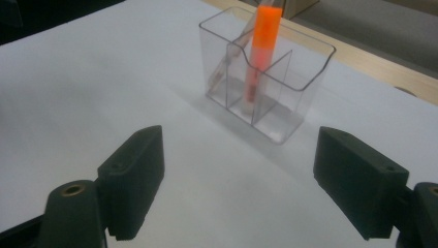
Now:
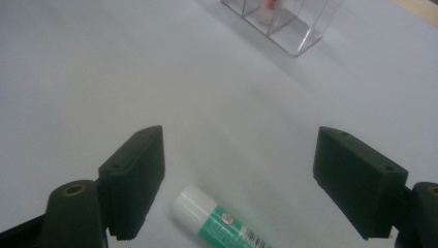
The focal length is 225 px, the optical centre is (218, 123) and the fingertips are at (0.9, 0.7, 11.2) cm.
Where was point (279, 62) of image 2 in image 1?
[266, 151]
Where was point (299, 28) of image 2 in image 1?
[281, 113]
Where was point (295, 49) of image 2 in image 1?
[280, 135]
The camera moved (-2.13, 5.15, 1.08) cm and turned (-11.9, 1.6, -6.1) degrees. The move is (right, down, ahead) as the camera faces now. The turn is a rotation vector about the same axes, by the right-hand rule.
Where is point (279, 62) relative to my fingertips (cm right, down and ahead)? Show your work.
Same point in image 1: (266, 151)
Lens distortion: small
Without the rotation = (266, 151) rotated by (11.9, -1.6, 6.1) degrees = (258, 109)
Disparity in y = 109 - 62 = 47 px
Pixels from centre = 109 - 123 = -14 px
Depth = (focal length · move down - pixels from centre · move ahead) / disparity = (225 · 5.15 - (-14) · 1.08) / 47 = (1158.75 - (-15.12)) / 47 = 1173.87 / 47 = 25.0 cm
Right of the camera = (x - centre x) · depth / focal length = (279 - 218) · 25.0 / 225 = 6.8 cm
Down from the camera = (y - centre y) · depth / focal length = (62 - 123) · 25.0 / 225 = -6.8 cm
From the fingertips = (right, down, depth) - fingertips = (6.8, -6.8, 25.0) - (0.9, 0.7, 11.2) = (5.9, -7.5, 13.8) cm
Is that point where the fingertips would close? no
